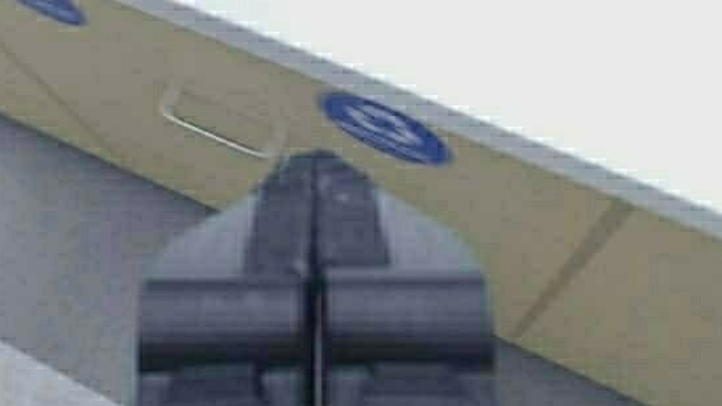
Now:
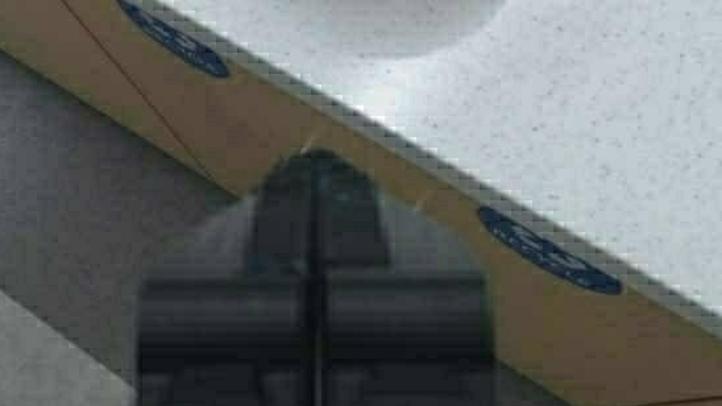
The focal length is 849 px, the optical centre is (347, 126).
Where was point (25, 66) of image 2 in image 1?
out of view
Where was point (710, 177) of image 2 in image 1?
[469, 5]
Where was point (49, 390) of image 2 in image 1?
out of view
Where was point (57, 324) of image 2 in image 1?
out of view
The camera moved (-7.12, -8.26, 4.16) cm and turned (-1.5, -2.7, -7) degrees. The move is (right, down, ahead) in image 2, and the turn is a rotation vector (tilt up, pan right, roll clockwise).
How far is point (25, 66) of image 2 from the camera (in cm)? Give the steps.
In image 1: out of view, so can't triangulate
Estimated depth ~ 142.5 cm
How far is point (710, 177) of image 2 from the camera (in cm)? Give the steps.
In image 1: (469, 5)
Lens distortion: small
Without the rotation = (469, 5) rotated by (1.5, 2.7, 7) degrees = (526, 0)
Disparity in x = 526 - 710 = -184 px
Pixels from centre = 526 - 347 = 179 px
Depth = (focal length * move right - pixels from centre * move ahead) / disparity = (849 * (-7.12) - 179 * 4.16) / (-184) = (-6044.88 - 744.64) / (-184) = -6789.52 / (-184) = 36.9 cm
